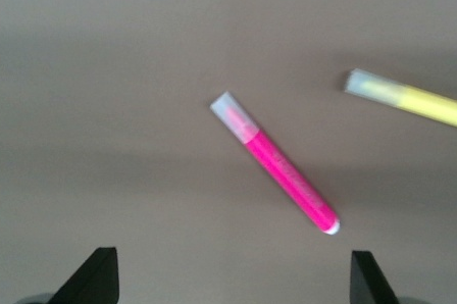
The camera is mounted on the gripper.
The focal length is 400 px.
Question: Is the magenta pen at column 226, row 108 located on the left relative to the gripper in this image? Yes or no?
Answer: Yes.

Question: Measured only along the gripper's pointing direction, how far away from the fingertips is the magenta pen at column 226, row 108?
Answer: About 12 centimeters.

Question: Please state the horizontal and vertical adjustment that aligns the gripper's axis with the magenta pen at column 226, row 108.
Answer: Left 1 centimeter and up 5 centimeters.

